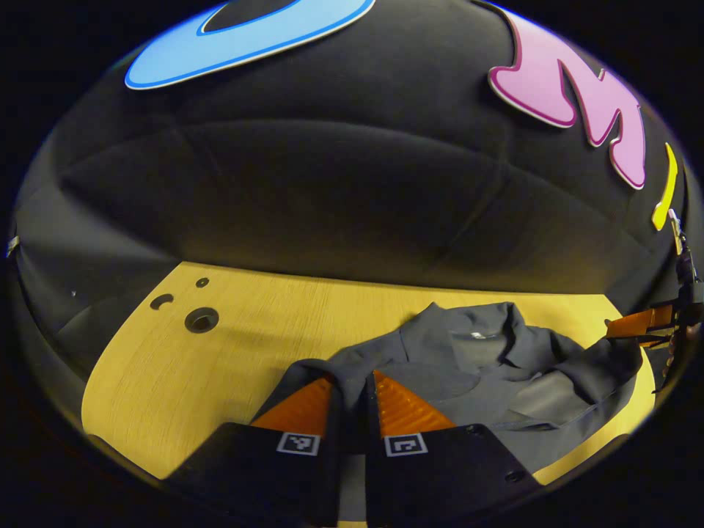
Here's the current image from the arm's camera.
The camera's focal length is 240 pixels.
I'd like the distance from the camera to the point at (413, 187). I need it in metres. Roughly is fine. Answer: Approximately 0.23 m.
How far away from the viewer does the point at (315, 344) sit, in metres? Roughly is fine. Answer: Approximately 0.27 m.
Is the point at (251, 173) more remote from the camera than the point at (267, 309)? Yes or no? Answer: No.
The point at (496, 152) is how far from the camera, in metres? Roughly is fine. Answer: Approximately 0.18 m.
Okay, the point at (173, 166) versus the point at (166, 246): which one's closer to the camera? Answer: The point at (173, 166).
